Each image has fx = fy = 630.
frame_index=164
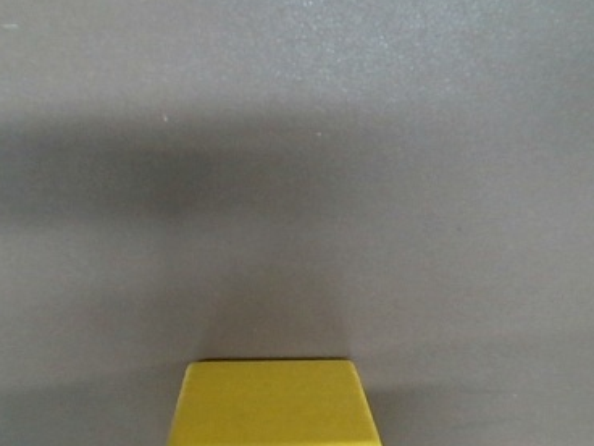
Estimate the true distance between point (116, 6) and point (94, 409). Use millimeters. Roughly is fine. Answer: About 118 mm
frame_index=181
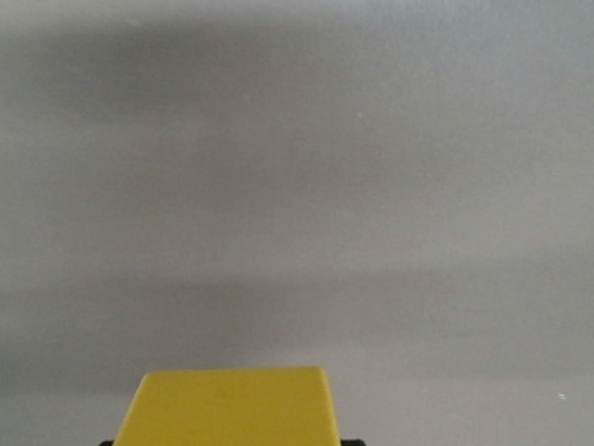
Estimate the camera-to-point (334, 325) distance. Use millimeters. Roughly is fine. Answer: About 257 mm
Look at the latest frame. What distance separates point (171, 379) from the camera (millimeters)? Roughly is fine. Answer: About 162 mm
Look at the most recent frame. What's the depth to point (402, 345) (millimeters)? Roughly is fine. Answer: About 260 mm
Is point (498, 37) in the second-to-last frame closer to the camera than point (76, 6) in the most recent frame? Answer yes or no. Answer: Yes
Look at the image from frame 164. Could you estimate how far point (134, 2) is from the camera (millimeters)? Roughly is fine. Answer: About 164 mm
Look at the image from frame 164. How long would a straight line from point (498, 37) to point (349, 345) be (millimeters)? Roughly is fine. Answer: About 95 mm
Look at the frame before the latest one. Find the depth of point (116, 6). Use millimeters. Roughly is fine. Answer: About 164 mm
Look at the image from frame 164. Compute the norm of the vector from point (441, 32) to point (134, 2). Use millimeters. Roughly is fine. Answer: About 81 mm
